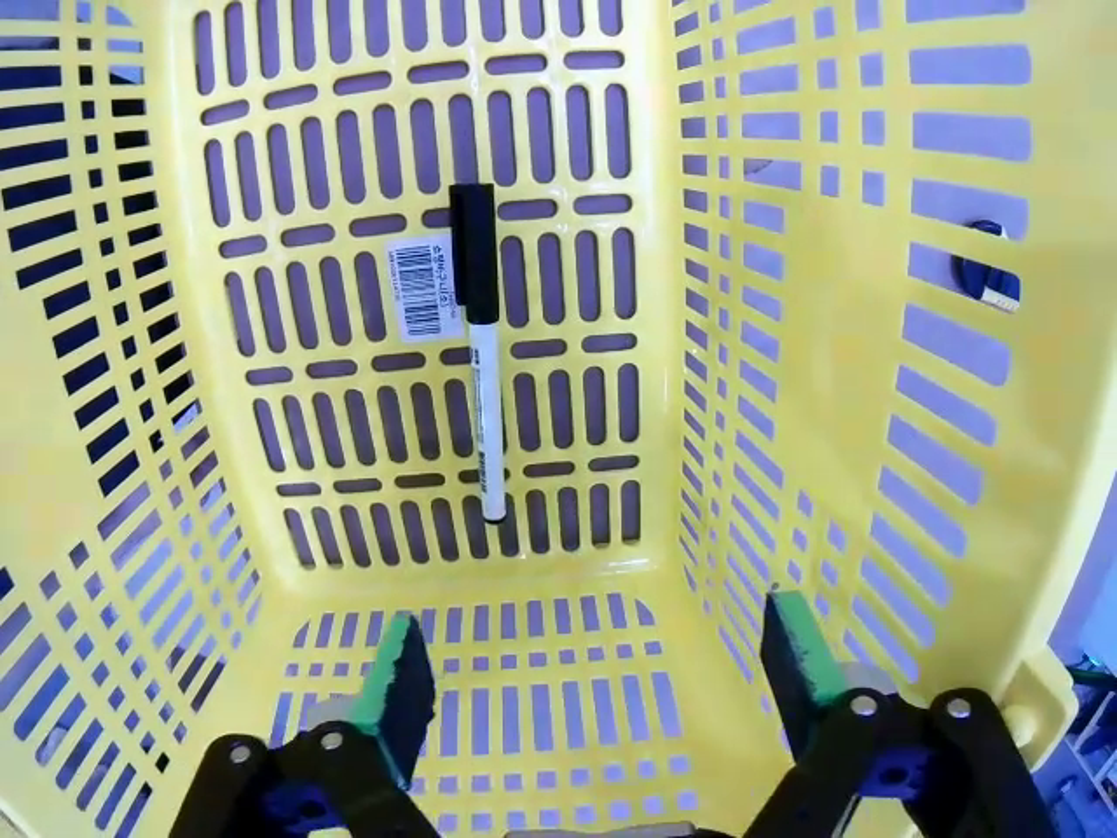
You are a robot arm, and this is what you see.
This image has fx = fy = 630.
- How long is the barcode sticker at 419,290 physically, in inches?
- At full length, the barcode sticker at 419,290 measures close to 1.6 in.
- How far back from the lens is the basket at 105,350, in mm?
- In camera coordinates, the basket at 105,350 has a depth of 169 mm.
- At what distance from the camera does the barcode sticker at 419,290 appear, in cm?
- The camera is separated from the barcode sticker at 419,290 by 22.9 cm.
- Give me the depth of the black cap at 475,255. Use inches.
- In this image, the depth of the black cap at 475,255 is roughly 8.4 in.
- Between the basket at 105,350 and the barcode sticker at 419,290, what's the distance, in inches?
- The barcode sticker at 419,290 lies at a distance from the basket at 105,350 of about 4.6 in.
